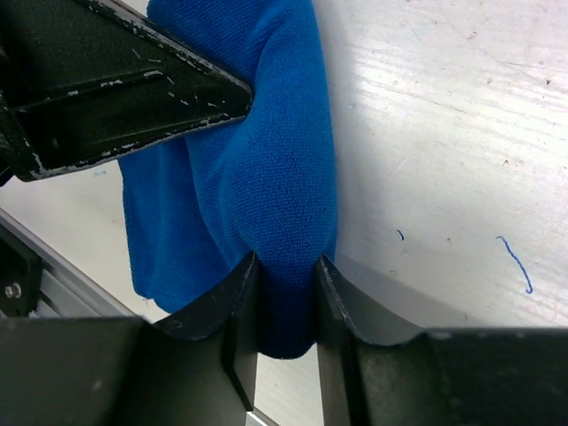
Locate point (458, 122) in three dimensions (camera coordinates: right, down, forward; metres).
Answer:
(0.067, -0.038, 0.138)

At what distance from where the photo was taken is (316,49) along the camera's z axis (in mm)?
142

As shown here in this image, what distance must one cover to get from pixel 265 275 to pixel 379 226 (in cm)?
5.8

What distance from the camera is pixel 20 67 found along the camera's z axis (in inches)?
4.42

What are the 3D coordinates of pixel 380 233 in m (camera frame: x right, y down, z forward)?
(0.040, 0.007, 0.158)

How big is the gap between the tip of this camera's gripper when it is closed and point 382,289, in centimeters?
4.7

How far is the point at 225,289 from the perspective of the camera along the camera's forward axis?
0.333ft

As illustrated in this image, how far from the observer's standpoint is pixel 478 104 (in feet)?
0.440

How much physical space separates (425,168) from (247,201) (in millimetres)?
75

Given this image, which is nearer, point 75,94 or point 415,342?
point 415,342

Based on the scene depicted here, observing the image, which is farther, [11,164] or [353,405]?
[11,164]

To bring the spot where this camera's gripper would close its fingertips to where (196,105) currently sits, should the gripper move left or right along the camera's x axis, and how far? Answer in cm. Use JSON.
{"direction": "left", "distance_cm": 3.5}

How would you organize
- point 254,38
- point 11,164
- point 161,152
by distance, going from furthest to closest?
point 161,152
point 254,38
point 11,164

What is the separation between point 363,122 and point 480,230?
0.067 metres

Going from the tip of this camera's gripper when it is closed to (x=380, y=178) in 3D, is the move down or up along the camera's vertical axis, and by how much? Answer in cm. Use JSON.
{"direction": "up", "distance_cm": 3.6}

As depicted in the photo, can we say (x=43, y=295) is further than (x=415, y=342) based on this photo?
Yes

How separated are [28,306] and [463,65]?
36.9 cm

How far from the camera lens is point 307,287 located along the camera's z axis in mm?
131

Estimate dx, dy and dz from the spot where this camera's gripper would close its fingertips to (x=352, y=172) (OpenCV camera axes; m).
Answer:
(0.030, -0.039, 0.012)

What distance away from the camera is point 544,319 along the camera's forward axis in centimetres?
13.0

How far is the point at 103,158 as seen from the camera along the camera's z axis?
128 mm

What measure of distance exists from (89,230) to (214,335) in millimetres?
245

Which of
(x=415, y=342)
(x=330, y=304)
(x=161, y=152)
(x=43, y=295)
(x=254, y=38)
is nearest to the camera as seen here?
(x=415, y=342)

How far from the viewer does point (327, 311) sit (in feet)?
0.315

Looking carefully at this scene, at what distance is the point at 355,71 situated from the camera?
0.156 meters

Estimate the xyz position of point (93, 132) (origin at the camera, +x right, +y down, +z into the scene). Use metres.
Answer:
(-0.073, -0.032, 0.127)

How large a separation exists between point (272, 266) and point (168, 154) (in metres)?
0.084
